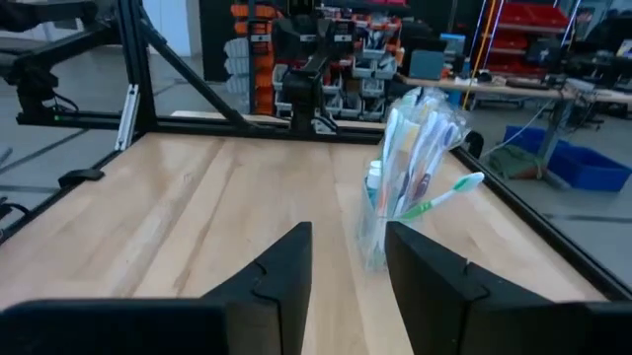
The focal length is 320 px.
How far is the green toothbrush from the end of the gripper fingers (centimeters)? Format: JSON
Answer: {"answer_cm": 23.4}
